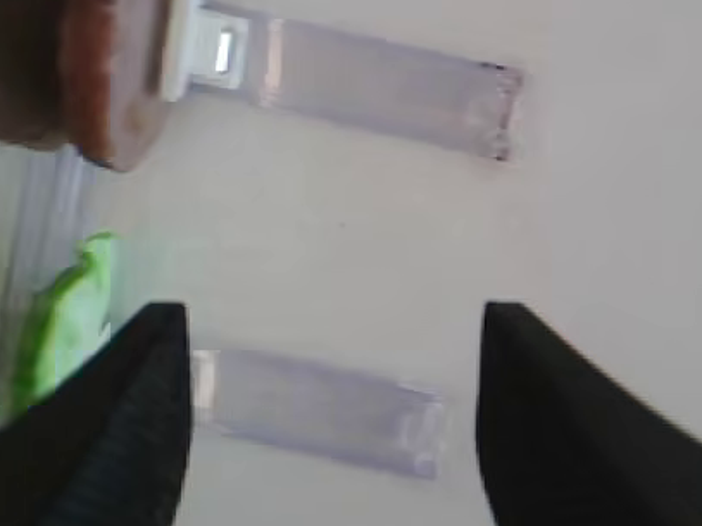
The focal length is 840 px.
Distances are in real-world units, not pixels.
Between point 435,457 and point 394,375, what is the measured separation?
3.6cm

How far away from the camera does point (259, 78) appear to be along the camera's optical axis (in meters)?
0.304

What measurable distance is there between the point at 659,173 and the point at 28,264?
237 mm

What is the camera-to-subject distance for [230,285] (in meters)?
0.319

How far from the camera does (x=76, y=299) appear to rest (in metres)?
0.244

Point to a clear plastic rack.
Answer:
(318, 411)

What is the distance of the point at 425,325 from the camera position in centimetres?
32.2

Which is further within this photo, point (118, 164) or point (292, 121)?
point (292, 121)

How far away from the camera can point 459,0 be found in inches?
11.81

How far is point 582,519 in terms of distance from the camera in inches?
3.25

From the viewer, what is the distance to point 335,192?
12.32 inches

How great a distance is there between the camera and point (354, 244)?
1.038 ft

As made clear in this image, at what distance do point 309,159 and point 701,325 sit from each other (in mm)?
159

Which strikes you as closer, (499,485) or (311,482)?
(499,485)

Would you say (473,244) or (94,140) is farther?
(473,244)

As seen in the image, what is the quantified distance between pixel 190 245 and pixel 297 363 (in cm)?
6.0

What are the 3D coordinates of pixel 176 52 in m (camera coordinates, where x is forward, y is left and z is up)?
(0.258, 0.055, 0.066)

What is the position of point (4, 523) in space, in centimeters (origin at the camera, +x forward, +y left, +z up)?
(6.7, 2.7, -2.0)
